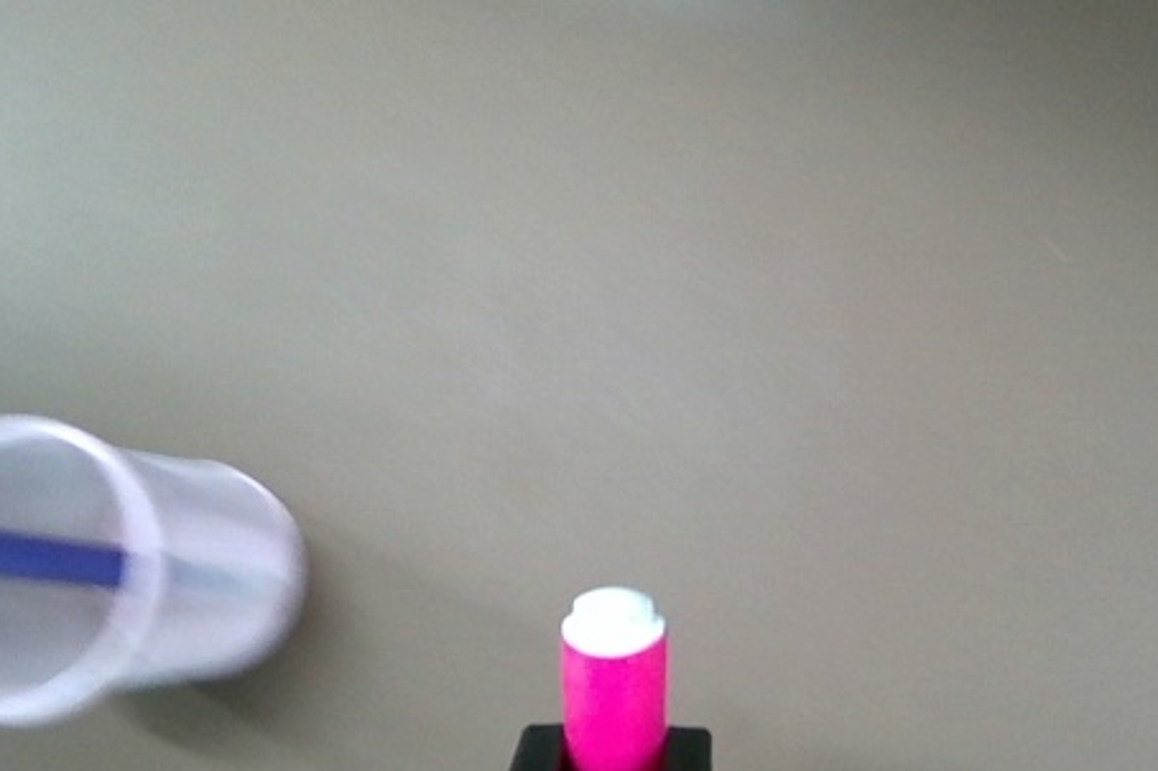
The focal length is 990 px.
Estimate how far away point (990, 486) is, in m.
0.363
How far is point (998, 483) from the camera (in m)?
0.363
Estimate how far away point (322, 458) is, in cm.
39.3
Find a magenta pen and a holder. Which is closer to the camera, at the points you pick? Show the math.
Magenta pen: at (615, 711), depth ≈ 13.8 cm
Holder: at (223, 557), depth ≈ 33.6 cm
Comparison: 13.8 < 33.6
Answer: magenta pen
